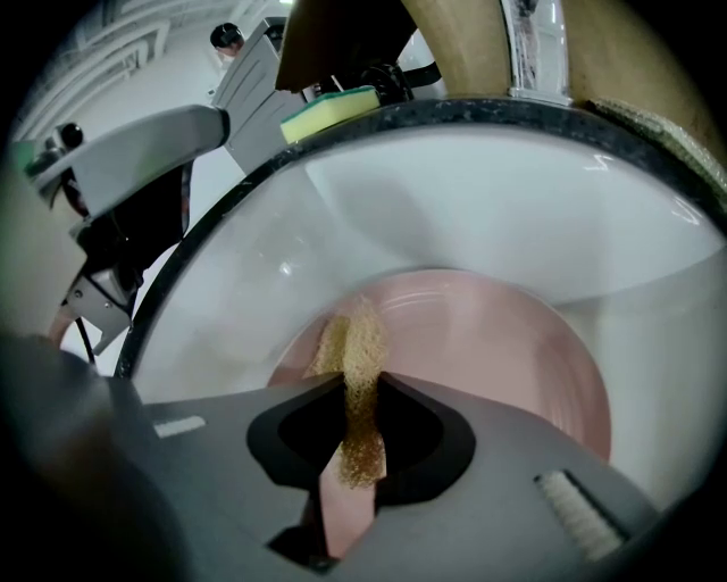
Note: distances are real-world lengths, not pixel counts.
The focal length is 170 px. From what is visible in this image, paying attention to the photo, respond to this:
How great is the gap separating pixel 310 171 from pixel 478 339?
0.232 m

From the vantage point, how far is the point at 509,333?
120 mm

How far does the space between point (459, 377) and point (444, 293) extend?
2.92 inches

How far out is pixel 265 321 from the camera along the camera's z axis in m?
0.143

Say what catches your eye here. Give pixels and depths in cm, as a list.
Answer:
- plate (500, 352): 12.0 cm
- brownish scrub sponge (361, 382): 9.3 cm

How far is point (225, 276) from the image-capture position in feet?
0.418

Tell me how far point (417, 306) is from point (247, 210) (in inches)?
7.17

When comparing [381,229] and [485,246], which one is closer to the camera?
[485,246]

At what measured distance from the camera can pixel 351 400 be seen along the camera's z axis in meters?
0.093

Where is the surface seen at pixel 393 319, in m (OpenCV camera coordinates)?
(0.025, 0.028, 0.150)

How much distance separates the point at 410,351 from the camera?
13.8 cm

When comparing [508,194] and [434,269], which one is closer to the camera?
[508,194]

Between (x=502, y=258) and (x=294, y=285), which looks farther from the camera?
(x=294, y=285)

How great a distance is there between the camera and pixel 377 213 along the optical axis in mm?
157

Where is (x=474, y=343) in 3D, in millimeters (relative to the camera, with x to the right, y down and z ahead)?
(94, 48, 130)

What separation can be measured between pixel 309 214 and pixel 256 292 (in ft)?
0.317

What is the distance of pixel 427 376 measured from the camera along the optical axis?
0.128 meters

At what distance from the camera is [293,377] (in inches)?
4.66
